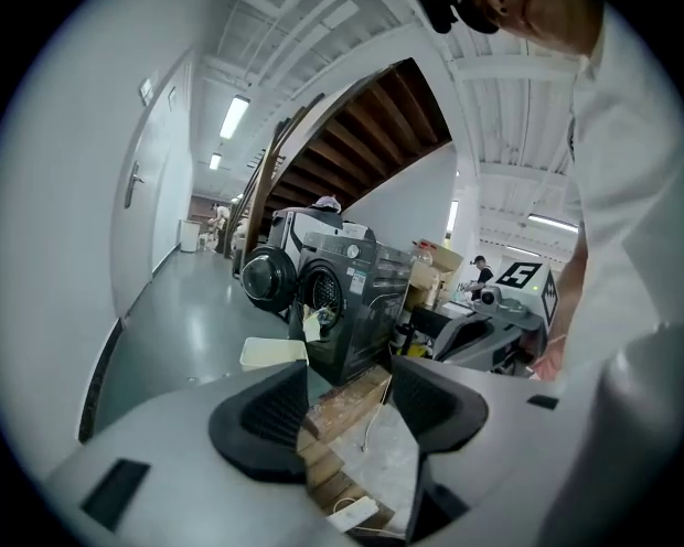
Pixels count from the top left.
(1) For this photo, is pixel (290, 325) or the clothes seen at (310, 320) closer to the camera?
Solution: the clothes seen at (310, 320)
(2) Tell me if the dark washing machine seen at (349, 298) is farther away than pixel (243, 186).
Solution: no
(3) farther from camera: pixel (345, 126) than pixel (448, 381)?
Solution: yes
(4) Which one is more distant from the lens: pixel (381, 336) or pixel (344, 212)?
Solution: pixel (344, 212)
